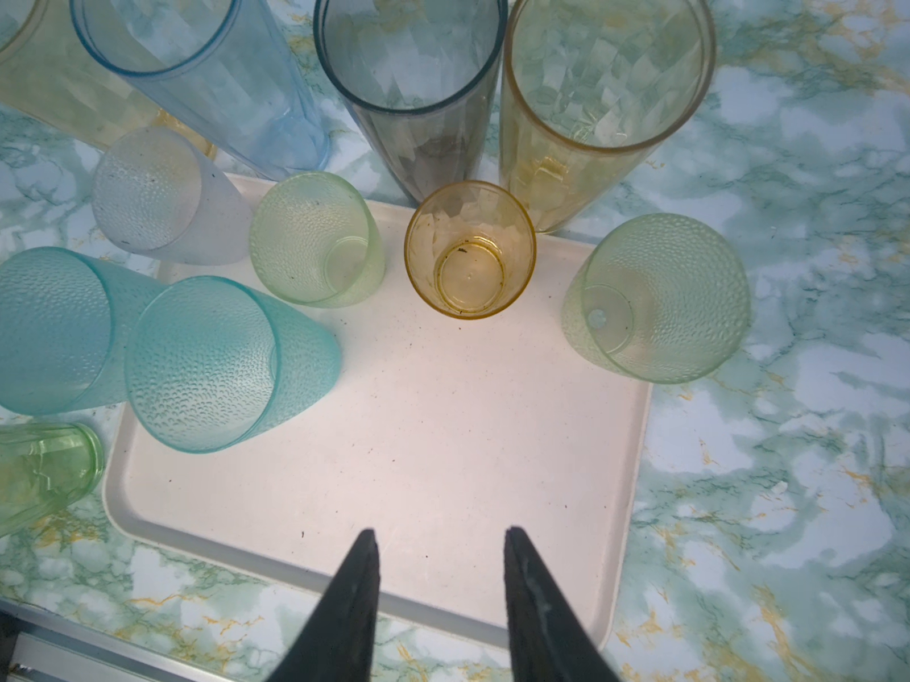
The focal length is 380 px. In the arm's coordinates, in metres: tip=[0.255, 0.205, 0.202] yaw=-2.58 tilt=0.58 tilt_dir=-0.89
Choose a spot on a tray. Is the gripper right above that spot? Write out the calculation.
Tray: at (471, 432)
Spot straight below the gripper: (455, 434)
Error right in the image ~ 0.012 m
Error up in the image ~ 0.002 m
Image right, in the arm's axes = (cos(yaw), sin(yaw)) = (cos(-2.58), sin(-2.58)) = (-0.846, -0.533)
Image up, in the arm's axes = (-sin(yaw), cos(yaw)) = (0.533, -0.846)
Move = error right * image right + error up * image up = 0.012 * (-0.846, -0.533) + 0.002 * (0.533, -0.846) = (-0.009, -0.008) m
New position = tip + move = (0.255, 0.205) + (-0.009, -0.008) = (0.246, 0.197) m
Distance to move = sqrt((-0.009)**2 + (-0.008)**2) = 0.012 m
Lined up (within 0.02 m)? 0.012 < 0.02, so yes
